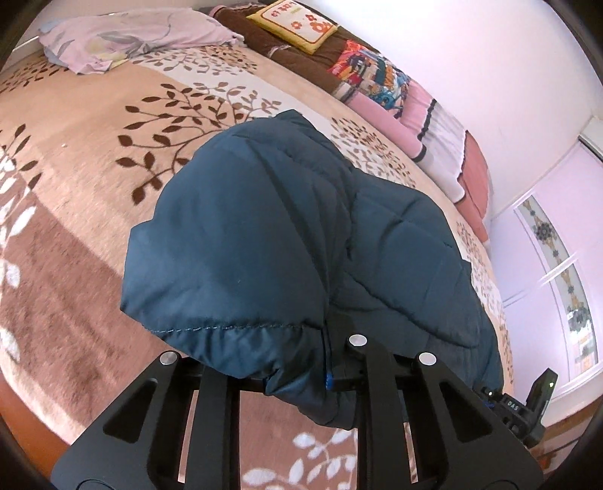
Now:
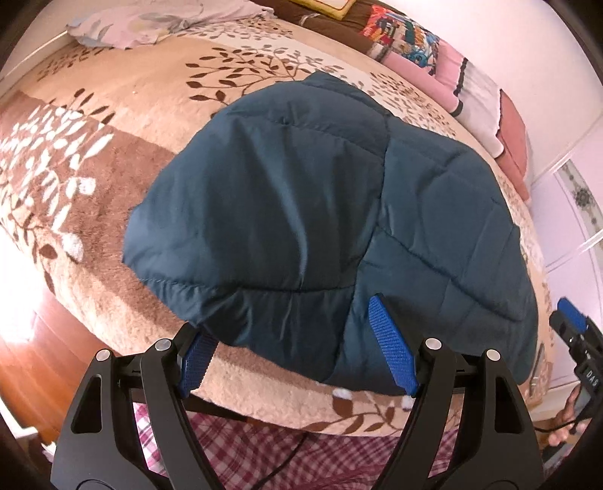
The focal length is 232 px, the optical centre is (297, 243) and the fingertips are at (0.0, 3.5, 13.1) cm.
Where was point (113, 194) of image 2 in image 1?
[35, 293]
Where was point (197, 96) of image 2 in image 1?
[124, 159]
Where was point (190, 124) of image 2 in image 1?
[108, 206]
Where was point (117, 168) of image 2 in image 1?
[37, 259]
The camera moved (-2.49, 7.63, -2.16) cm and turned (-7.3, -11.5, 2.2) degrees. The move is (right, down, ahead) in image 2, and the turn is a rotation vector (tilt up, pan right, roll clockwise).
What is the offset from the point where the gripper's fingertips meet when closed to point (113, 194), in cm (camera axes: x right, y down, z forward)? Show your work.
Match in image 1: (35, 293)
Lens distortion: too large to triangulate
Estimated depth ≈ 14.9 cm
Right of the camera ≈ -15.8 cm
Down from the camera ≈ -4.2 cm
Offset = (right, down, depth) − fingertips = (-15.8, -4.2, 14.9) − (0.0, 3.5, 13.1) = (-15.8, -7.7, 1.8) cm
Between the fingers? no
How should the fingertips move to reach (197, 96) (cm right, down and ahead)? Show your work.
Match in image 1: (124, 159)
Lens distortion: too large to triangulate
Estimated depth ≈ 22.6 cm
Right of the camera ≈ -12.5 cm
Down from the camera ≈ -18.3 cm
Offset = (right, down, depth) − fingertips = (-12.5, -18.3, 22.6) − (0.0, 3.5, 13.1) = (-12.5, -21.8, 9.5) cm
Between the fingers? no
